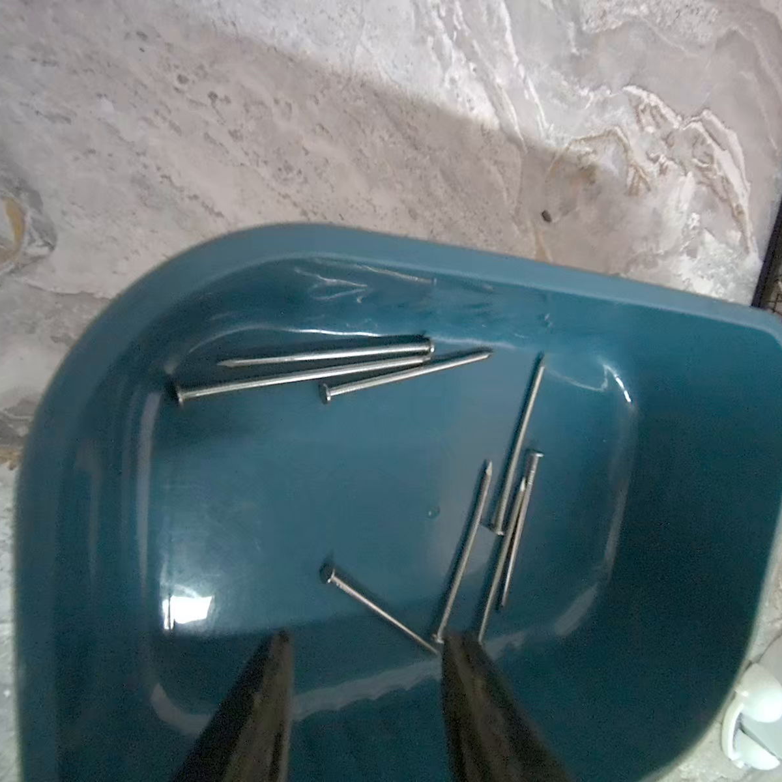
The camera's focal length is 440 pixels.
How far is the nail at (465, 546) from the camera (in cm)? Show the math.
Physical size ≈ 7.5 cm
Opposite edges: (436, 643), (491, 462)
Apparent size = √((491 - 436)² + (643 - 462)²) = 189 px
Depth = focal length · physical size / apparent size = 440 · 7.5 / 189 = 17.5 cm
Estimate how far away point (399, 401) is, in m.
0.161
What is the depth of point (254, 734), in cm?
6.8
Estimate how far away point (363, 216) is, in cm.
14.6
